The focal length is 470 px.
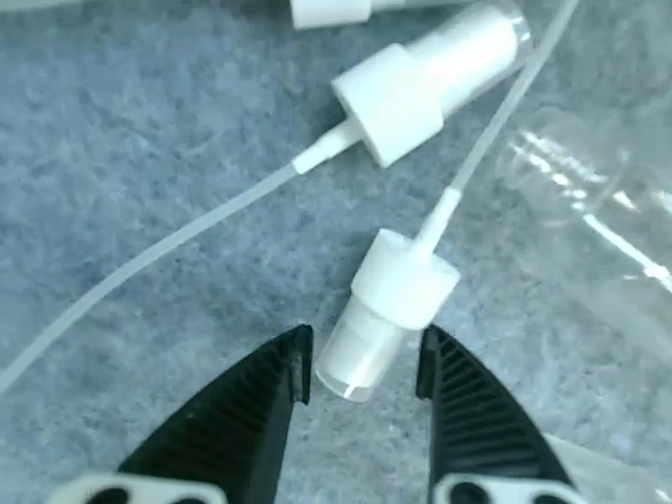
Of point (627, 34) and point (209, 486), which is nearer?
point (209, 486)

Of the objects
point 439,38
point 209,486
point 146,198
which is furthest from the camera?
point 146,198

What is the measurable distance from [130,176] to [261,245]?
1.52 inches

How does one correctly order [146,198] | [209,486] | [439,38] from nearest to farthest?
[209,486] < [439,38] < [146,198]

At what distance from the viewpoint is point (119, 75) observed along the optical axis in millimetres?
120

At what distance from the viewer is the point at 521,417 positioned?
0.303ft

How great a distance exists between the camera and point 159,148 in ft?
0.41

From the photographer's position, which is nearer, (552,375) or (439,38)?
(439,38)

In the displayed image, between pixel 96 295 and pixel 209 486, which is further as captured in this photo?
pixel 96 295

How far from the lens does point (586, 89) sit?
0.398 ft

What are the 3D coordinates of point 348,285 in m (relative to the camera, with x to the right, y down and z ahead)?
(0.000, 0.009, 0.133)

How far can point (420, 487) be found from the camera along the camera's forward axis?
14.7 centimetres

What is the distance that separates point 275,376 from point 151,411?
0.06 meters

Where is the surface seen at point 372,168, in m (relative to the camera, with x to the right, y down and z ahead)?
(0.006, -0.022, 0.126)

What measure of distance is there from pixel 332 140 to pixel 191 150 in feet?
0.13

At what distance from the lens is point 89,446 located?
14.4 cm

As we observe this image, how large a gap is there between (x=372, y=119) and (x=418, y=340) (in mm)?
65

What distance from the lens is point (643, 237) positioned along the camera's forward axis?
0.13 meters

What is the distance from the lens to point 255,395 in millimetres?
99

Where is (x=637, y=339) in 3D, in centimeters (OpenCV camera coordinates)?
(8.3, 2.5, 13.6)

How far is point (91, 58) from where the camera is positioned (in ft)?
0.39

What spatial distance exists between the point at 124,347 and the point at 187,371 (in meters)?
0.02
